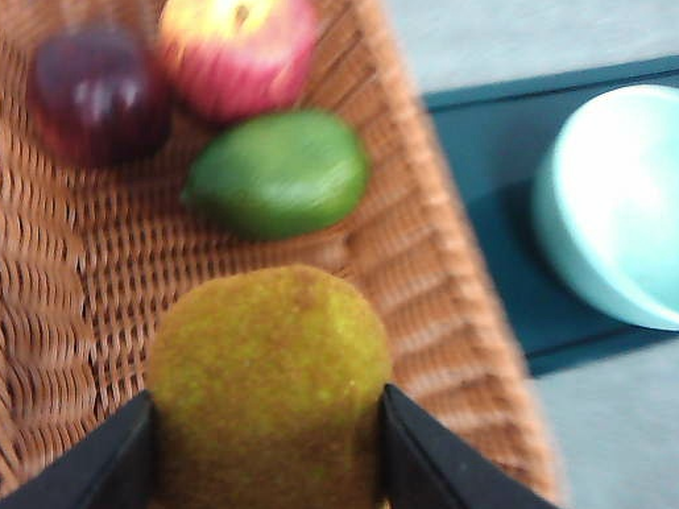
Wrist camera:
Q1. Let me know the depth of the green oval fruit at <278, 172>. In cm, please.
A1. Somewhere near 25.0 centimeters.

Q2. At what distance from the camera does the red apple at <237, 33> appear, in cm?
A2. About 24.9 centimeters from the camera.

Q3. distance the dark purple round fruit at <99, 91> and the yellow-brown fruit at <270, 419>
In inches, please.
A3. approx 7.3 inches

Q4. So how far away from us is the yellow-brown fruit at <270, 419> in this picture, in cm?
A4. I'd estimate 10.2 centimeters.

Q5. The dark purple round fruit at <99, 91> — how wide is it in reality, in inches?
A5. Maybe 2.2 inches.

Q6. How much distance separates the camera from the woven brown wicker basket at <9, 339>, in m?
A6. The depth is 0.219 meters.

